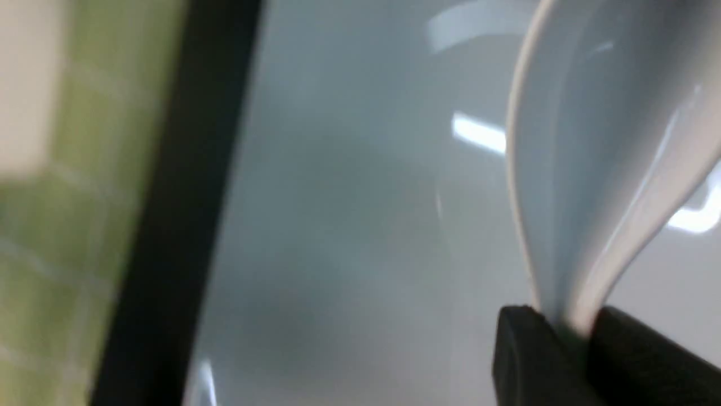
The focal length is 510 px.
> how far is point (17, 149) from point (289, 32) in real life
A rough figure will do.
13 cm.
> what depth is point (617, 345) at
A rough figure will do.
9 cm.
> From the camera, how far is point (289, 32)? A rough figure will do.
23 cm.
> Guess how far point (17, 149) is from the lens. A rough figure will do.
22 cm.
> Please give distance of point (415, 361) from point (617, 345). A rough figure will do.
15 cm.
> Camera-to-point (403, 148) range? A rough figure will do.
24 cm.
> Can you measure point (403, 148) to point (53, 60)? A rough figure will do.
15 cm.
